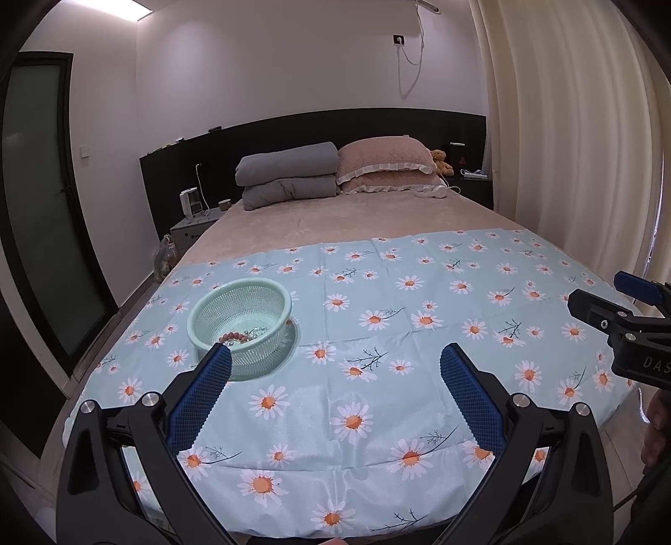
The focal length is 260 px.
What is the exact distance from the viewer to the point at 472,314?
1.594 feet

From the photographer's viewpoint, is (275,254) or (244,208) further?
(244,208)

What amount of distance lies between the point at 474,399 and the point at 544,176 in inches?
67.41

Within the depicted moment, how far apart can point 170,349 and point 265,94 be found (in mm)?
1941

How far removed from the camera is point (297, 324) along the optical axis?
0.520m

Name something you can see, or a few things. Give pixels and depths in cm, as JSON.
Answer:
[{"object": "jewelry", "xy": [241, 335], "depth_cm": 49.4}, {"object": "daisy cloth", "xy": [419, 335], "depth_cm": 45.8}, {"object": "green basket", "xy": [198, 312], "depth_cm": 46.8}]

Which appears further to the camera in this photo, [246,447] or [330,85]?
[330,85]

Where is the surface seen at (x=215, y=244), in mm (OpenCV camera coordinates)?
(-521, -125, 1038)

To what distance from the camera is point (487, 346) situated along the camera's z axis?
0.408 meters

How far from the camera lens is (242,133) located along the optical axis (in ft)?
5.545

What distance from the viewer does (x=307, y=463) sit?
0.268m

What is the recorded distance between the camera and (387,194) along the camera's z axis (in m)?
1.509

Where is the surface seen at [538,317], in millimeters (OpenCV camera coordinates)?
(447, 98, 432)

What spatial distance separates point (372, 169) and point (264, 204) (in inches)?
27.88

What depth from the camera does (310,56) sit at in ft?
4.895

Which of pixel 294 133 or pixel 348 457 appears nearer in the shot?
pixel 348 457

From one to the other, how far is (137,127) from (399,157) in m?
2.280

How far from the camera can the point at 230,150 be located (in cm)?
174.1
